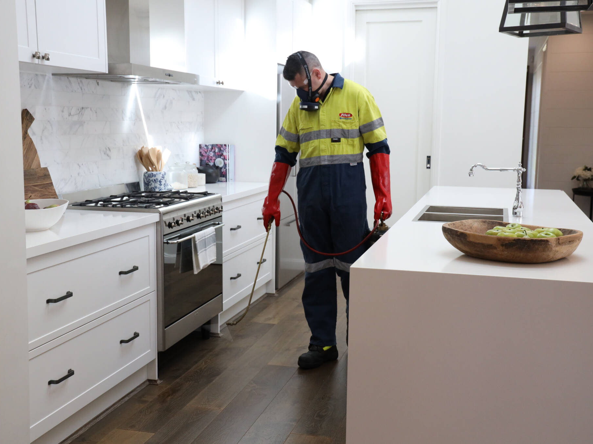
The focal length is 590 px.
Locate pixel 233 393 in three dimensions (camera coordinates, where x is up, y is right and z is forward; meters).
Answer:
(-0.79, -0.29, 2.71)

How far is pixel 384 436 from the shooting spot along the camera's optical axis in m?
1.65

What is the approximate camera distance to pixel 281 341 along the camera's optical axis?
3407 millimetres

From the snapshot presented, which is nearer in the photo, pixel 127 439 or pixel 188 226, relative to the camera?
pixel 127 439

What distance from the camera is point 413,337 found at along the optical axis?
1.61 m

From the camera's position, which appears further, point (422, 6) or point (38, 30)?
point (422, 6)

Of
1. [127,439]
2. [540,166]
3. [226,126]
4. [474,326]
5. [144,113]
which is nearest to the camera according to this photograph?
[474,326]

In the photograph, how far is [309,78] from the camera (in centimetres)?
283

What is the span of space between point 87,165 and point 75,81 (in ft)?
1.46

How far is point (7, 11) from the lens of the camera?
1.69 meters

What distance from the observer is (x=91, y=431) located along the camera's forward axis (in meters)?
2.35

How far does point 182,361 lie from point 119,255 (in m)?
0.88

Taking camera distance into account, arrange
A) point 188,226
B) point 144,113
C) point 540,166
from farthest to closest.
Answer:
point 540,166 → point 144,113 → point 188,226

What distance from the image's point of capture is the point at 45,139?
2830 millimetres

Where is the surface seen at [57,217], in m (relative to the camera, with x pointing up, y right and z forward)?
(0.02, -0.92, 2.27)

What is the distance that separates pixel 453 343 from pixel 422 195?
3.85 meters

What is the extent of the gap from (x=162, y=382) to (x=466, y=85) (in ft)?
11.3

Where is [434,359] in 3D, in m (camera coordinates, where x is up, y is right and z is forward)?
(-0.37, 0.37, 1.60)

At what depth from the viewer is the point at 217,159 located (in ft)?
14.3

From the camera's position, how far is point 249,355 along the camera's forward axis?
10.4ft

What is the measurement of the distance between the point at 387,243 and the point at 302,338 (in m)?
1.61

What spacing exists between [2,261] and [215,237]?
5.20ft
